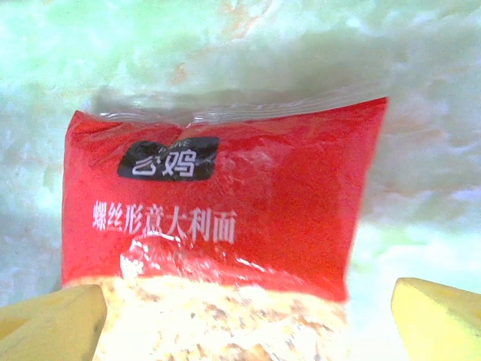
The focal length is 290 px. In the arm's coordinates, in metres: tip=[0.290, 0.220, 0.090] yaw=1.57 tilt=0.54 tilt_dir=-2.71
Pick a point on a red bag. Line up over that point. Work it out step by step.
Red bag: pixel (246, 202)
Where the gripper would land: (262, 275)
Gap right in the picture ≈ -0.005 m
Gap up in the picture ≈ 0.029 m
Picture right, in the arm's axes = (cos(yaw), sin(yaw)) = (cos(1.57), sin(1.57)) = (0.001, 1.000)
Picture up, in the arm's axes = (-sin(yaw), cos(yaw)) = (-1.000, 0.001)
Move = gap right * picture right + gap up * picture up = -0.005 * (0.001, 1.000) + 0.029 * (-1.000, 0.001) = (-0.029, -0.005) m
Goal = tip + move = (0.290, 0.220) + (-0.029, -0.005) = (0.261, 0.215) m
Length of the move = sqrt((-0.029)^2 + (-0.005)^2) = 0.029 m
Lined up before moving (within 0.02 m)? 0.029 >= 0.02, so no
